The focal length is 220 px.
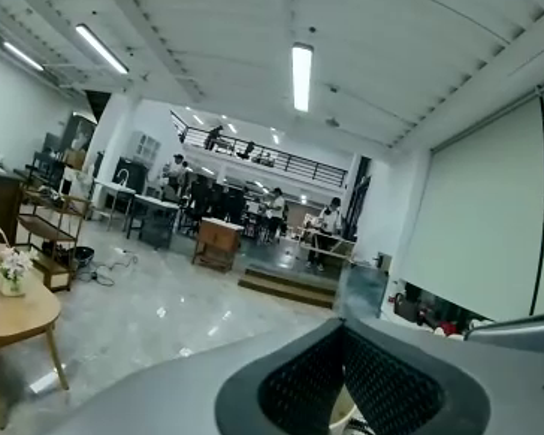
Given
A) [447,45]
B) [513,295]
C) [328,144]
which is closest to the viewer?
[513,295]

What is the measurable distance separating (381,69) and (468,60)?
0.872m

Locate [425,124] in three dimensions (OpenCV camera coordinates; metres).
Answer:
(1.830, -1.171, 2.217)

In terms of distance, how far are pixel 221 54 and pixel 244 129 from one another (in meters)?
2.578

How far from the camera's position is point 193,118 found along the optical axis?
5.378 m

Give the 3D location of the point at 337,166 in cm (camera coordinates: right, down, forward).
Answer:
(147.2, -119.2, 500.4)

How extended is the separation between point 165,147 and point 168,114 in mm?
754

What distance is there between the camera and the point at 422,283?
78.49 inches

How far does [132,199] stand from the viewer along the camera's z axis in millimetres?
4148

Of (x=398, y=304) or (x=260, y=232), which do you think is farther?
(x=260, y=232)

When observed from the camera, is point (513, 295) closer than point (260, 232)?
Yes

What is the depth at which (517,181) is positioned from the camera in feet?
3.303

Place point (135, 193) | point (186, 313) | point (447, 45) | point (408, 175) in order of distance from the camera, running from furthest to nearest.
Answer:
1. point (135, 193)
2. point (408, 175)
3. point (186, 313)
4. point (447, 45)

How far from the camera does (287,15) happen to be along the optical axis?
157.6 cm

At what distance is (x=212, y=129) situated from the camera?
216.23 inches

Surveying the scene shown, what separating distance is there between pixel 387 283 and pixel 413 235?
27.28 inches

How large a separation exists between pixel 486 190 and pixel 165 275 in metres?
3.575

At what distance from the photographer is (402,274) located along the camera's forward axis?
2432 mm

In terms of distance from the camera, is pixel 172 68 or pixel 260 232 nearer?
pixel 172 68

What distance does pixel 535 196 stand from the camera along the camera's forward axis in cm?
83.6

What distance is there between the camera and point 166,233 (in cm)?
401.0

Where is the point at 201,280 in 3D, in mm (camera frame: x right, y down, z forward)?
(-958, 824, 3044)

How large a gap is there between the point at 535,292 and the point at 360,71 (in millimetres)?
2541
